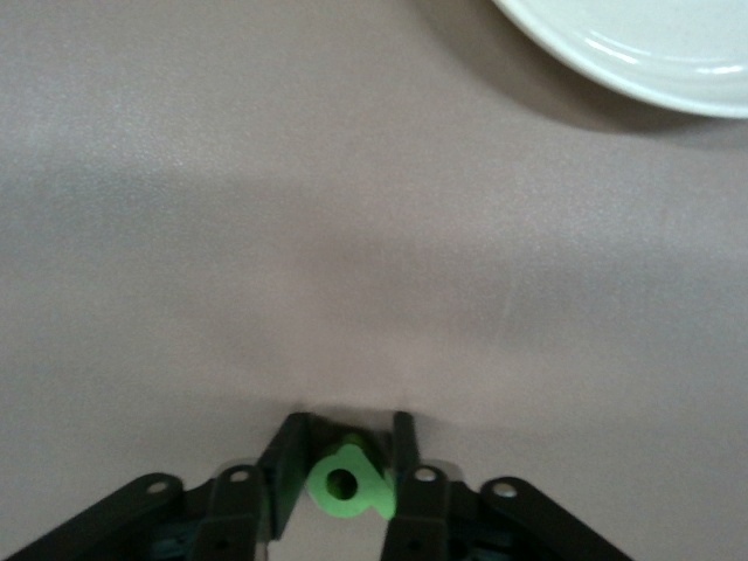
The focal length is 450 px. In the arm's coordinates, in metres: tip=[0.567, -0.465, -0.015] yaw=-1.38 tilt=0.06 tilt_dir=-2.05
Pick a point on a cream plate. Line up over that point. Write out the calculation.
Cream plate: at (669, 53)
Where the gripper would land: (349, 456)
Gap right in the picture ≈ 0.097 m
Gap up in the picture ≈ 0.131 m
Picture right, in the arm's axes = (cos(yaw), sin(yaw)) = (cos(-1.38), sin(-1.38)) = (0.190, -0.982)
Picture up, in the arm's axes = (-sin(yaw), cos(yaw)) = (0.982, 0.190)
Move = gap right × picture right + gap up × picture up = 0.097 × (0.190, -0.982) + 0.131 × (0.982, 0.190) = (0.147, -0.070) m
New position = tip + move = (0.567, -0.465) + (0.147, -0.070) = (0.714, -0.535) m
Length of the move = √(0.147² + (-0.070)²) = 0.163 m
Lined up before the move (within 0.02 m)? 0.163 ≥ 0.02, so no
